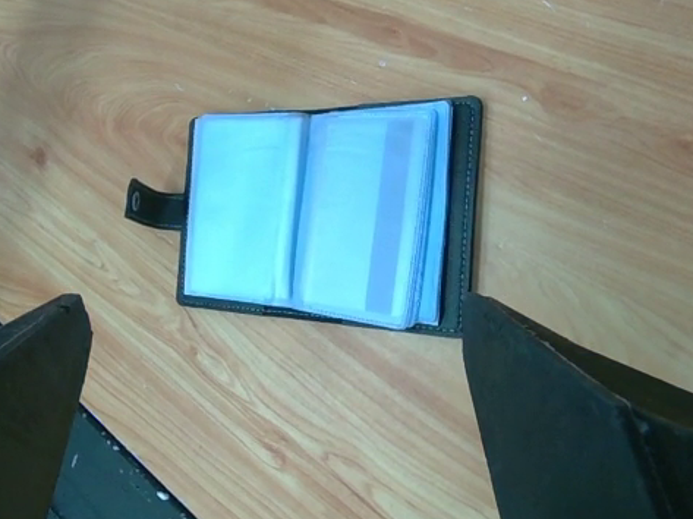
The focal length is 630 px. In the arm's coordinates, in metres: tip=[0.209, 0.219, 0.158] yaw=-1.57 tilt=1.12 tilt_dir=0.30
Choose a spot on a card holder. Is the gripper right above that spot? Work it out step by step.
Card holder: pixel (157, 208)
Going straight down, the gripper lands at: (433, 320)
Gap right in the image ≈ -0.151 m
Gap up in the image ≈ 0.064 m
Image right, in the arm's axes = (cos(yaw), sin(yaw)) = (cos(-1.57), sin(-1.57)) = (0.001, -1.000)
Image up, in the arm's axes = (-sin(yaw), cos(yaw)) = (1.000, 0.001)
Move = gap right × image right + gap up × image up = -0.151 × (0.001, -1.000) + 0.064 × (1.000, 0.001) = (0.064, 0.151) m
Goal = tip + move = (0.209, 0.219) + (0.064, 0.151) = (0.273, 0.370) m
Distance to move = √(0.064² + 0.151²) = 0.164 m
Lined up (within 0.02 m)? 0.164 ≥ 0.02, so no
